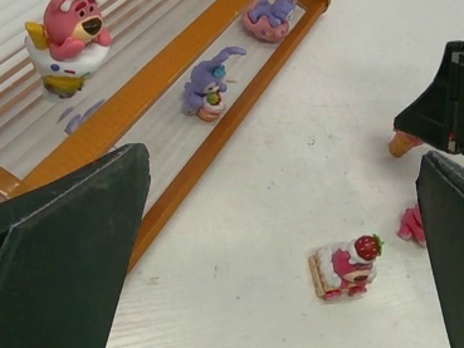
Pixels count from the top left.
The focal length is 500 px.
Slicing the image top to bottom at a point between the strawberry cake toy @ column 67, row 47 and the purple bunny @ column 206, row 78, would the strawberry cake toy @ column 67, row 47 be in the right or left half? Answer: Left
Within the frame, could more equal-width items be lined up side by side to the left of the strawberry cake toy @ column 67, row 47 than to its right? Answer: No
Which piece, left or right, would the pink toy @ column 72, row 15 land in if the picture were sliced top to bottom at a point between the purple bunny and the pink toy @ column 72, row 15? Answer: Left
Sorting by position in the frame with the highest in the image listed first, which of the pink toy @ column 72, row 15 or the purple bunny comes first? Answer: The pink toy
